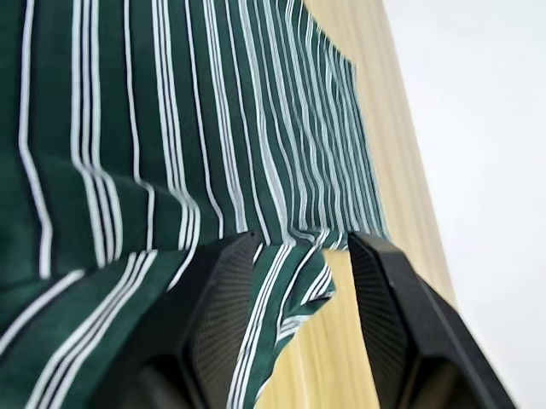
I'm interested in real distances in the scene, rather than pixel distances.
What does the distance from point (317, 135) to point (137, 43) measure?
206 mm

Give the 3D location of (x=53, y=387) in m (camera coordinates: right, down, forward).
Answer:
(-0.086, 0.065, 0.098)

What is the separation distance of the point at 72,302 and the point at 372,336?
0.382 ft

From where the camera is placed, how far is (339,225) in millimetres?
302

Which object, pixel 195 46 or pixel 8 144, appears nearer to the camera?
pixel 8 144

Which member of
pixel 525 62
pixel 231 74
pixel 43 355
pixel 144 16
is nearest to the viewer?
pixel 43 355

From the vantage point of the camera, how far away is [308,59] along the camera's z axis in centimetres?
31.8

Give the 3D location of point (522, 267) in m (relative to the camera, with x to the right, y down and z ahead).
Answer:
(0.529, 0.107, 0.554)

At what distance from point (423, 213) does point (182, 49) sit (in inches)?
23.24

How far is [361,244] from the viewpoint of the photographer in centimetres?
8.3

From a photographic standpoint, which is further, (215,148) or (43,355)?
(215,148)

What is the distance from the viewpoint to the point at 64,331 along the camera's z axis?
10.3 cm

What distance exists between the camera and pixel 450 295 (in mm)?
614

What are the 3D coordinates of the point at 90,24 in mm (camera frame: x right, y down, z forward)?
(-94, -97, 127)

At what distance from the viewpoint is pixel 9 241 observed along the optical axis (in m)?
0.094

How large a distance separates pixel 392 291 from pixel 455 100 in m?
0.745

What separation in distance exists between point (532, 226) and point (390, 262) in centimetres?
69.5

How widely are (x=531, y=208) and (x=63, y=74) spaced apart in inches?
30.23

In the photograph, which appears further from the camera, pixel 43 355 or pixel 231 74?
pixel 231 74

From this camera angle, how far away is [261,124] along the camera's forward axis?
224 millimetres

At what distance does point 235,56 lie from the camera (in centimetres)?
21.2

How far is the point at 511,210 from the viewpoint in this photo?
566 millimetres

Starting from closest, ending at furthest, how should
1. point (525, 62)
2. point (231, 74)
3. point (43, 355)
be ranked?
point (43, 355)
point (231, 74)
point (525, 62)
